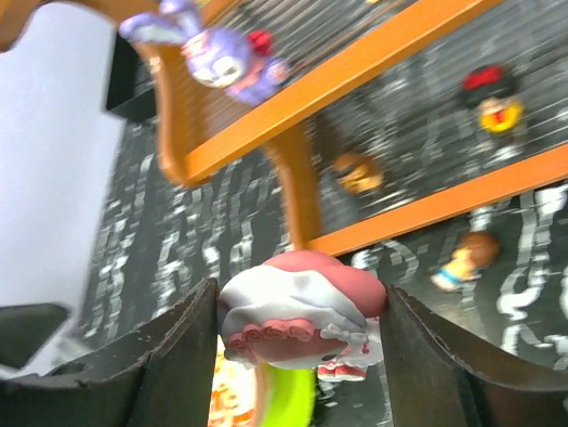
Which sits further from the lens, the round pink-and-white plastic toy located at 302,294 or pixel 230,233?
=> Pixel 230,233
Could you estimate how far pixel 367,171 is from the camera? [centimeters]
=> 33.7 centimeters
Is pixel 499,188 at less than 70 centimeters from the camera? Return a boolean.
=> True
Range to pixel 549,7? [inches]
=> 12.5 inches
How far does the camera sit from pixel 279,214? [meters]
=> 0.458 meters
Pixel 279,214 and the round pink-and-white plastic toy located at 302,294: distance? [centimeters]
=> 33.9 centimeters
